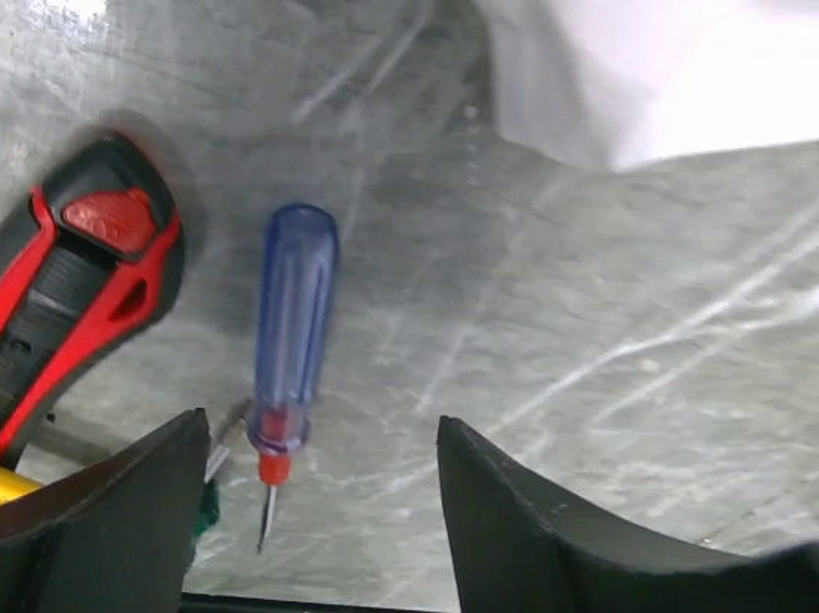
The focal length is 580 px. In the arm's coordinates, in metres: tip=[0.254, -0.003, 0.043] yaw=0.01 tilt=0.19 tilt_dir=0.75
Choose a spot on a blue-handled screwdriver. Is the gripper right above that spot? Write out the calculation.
Blue-handled screwdriver: at (291, 333)
Going straight down, the gripper lands at: (314, 367)
Gap right in the image ≈ -0.006 m
Gap up in the image ≈ 0.014 m
Image right, in the arm's axes = (cos(yaw), sin(yaw)) = (cos(0.01), sin(0.01)) = (1.000, 0.010)
Image up, in the arm's axes = (-sin(yaw), cos(yaw)) = (-0.010, 1.000)
Move = gap right × image right + gap up × image up = -0.006 × (1.000, 0.010) + 0.014 × (-0.010, 1.000) = (-0.006, 0.014) m
Goal = tip + move = (0.254, -0.003) + (-0.006, 0.014) = (0.248, 0.011) m
Length of the move = √((-0.006)² + 0.014²) = 0.015 m
Lined up (within 0.02 m)? 0.015 < 0.02, so yes
